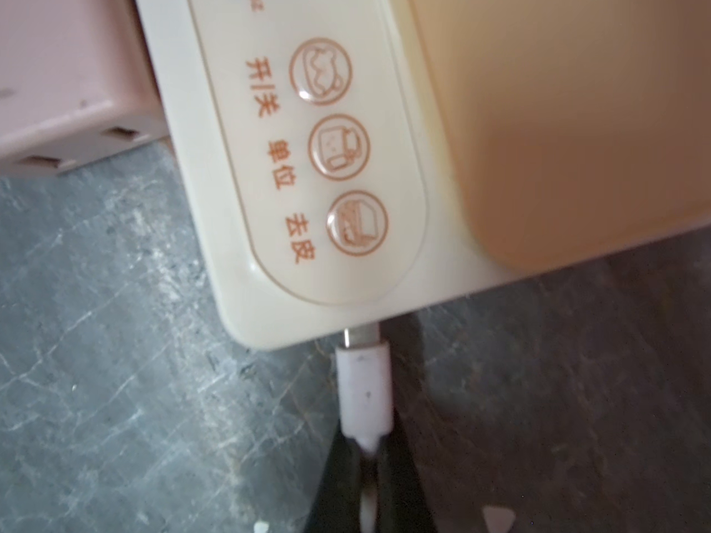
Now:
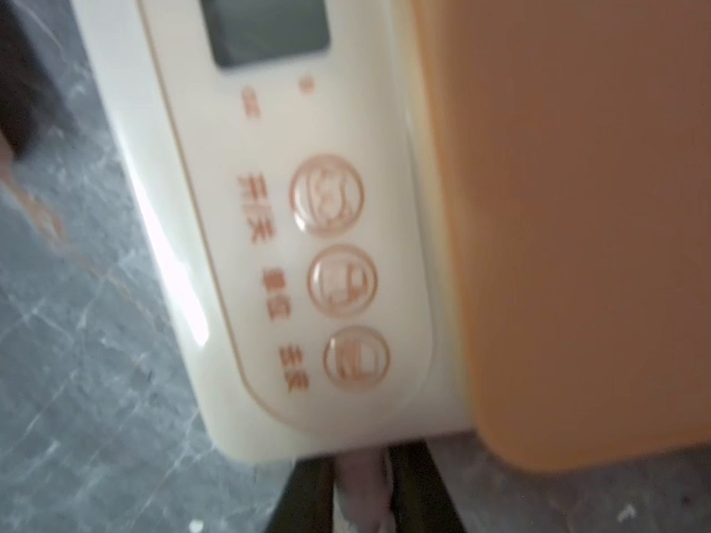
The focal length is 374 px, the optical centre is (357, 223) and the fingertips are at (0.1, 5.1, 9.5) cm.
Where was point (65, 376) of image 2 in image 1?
[169, 337]
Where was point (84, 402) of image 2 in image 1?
[181, 367]
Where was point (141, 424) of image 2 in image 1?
[229, 398]
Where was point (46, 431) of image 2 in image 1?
[135, 395]
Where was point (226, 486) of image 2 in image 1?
[301, 480]
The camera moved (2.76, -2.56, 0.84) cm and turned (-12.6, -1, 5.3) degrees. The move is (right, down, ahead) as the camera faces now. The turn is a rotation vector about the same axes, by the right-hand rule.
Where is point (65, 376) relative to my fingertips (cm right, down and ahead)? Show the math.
Match in image 1: (169, 337)
Lens distortion: small
Without the rotation = (169, 337) rotated by (12.6, 1, -5.3) degrees = (192, 266)
Parallax in x = 192 - 65 = 127 px
Pixels from centre = 192 - 357 = -165 px
Depth = (focal length * move right - pixels from centre * move ahead) / parallax = (374 * 2.76 - (-165) * 0.84) / 127 = (1032.24 - (-138.6)) / 127 = 1170.84 / 127 = 9.2 cm
Right of the camera ~ -7.2 cm
Down from the camera ~ 3.5 cm
Offset = (right, down, depth) - fingertips = (-7.2, 3.5, 9.2) - (0.1, 5.1, 9.5) = (-7.3, -1.6, -0.3) cm
Between the fingers? no
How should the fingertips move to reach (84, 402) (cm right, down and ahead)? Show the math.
Match in image 1: (181, 367)
Lens distortion: small
Without the rotation = (181, 367) rotated by (12.6, 1, -5.3) degrees = (209, 292)
Parallax in x = 209 - 84 = 125 px
Pixels from centre = 209 - 357 = -148 px
Depth = (focal length * move right - pixels from centre * move ahead) / parallax = (374 * 2.76 - (-148) * 0.84) / 125 = (1032.24 - (-124.32)) / 125 = 1156.56 / 125 = 9.3 cm
Right of the camera ~ -6.8 cm
Down from the camera ~ 4.1 cm
Offset = (right, down, depth) - fingertips = (-6.8, 4.1, 9.3) - (0.1, 5.1, 9.5) = (-6.9, -1.0, -0.2) cm
Between the fingers? no
